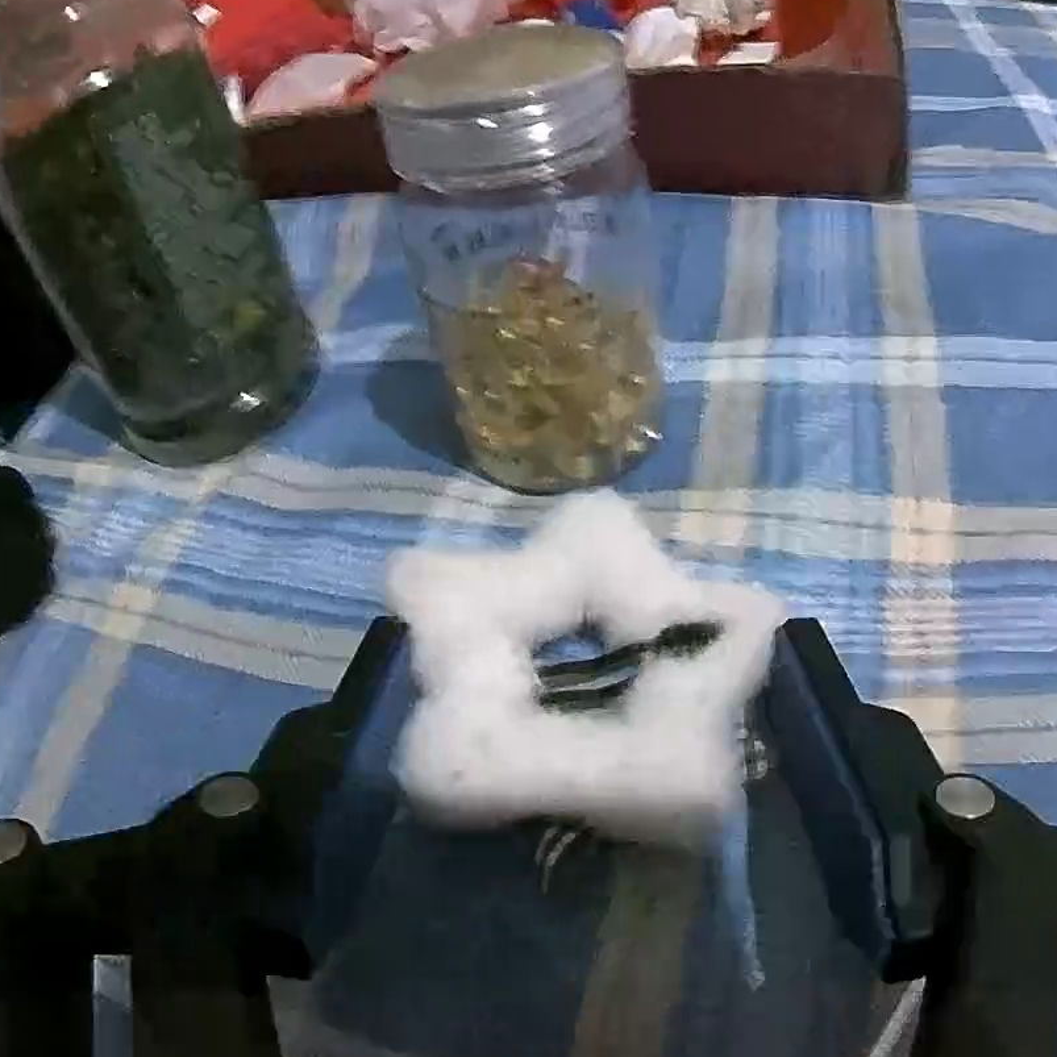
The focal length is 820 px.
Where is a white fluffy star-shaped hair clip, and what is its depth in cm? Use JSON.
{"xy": [650, 764], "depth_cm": 9.8}
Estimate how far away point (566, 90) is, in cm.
10.8
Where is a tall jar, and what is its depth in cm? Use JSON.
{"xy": [103, 140], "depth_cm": 12.6}
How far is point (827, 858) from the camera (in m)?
0.079
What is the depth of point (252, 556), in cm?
15.3
